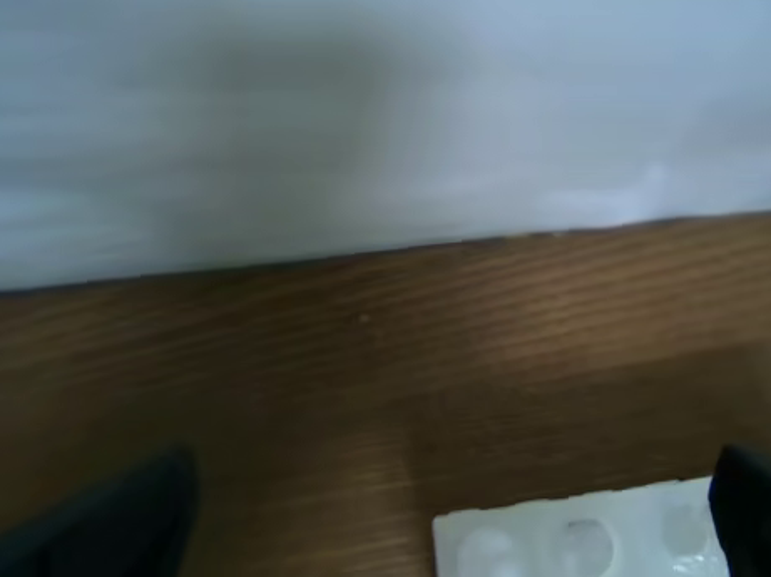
Measure how far the white perforated plastic rack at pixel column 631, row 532 is from the gripper's fingertips.
a) 0.066 m b) 0.099 m

b

